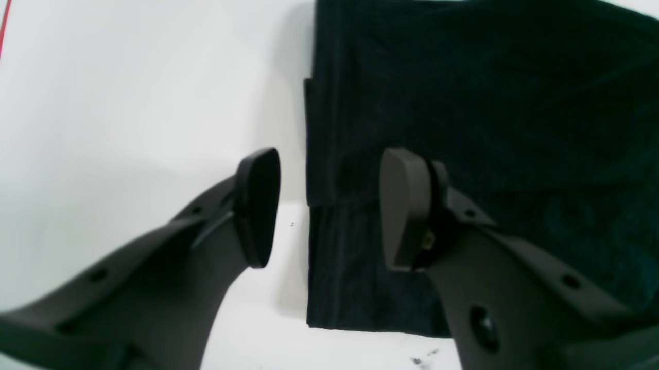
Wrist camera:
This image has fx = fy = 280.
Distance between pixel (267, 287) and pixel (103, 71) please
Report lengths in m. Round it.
roughly 0.20 m
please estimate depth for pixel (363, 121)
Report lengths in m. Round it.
roughly 0.19 m
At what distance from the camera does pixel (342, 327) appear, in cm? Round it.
roughly 19 cm
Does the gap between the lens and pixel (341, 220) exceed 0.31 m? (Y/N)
N
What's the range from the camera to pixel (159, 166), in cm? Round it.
roughly 20 cm
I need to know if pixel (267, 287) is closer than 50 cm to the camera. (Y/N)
Y
